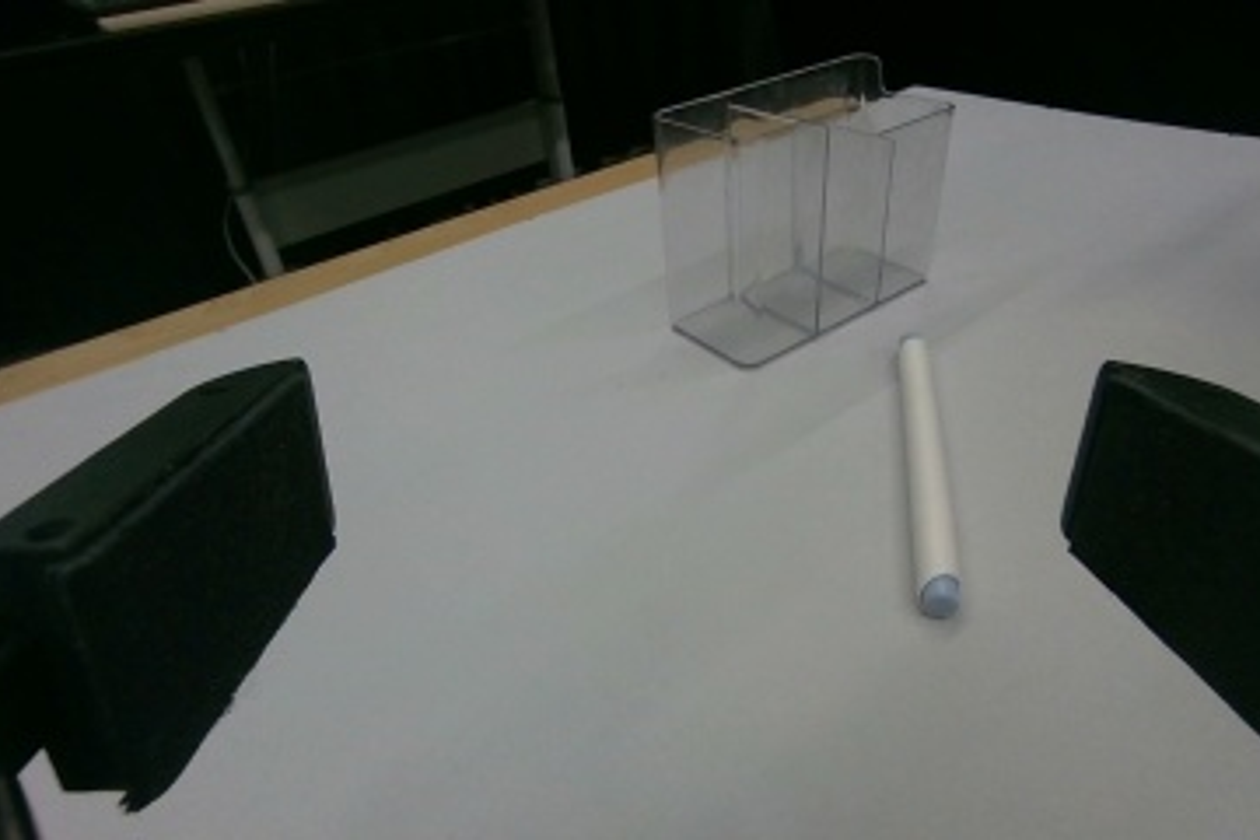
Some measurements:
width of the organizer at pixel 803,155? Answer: approximately 135 millimeters
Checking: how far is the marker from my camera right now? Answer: approximately 237 millimeters
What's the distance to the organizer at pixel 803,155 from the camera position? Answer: approximately 303 millimeters
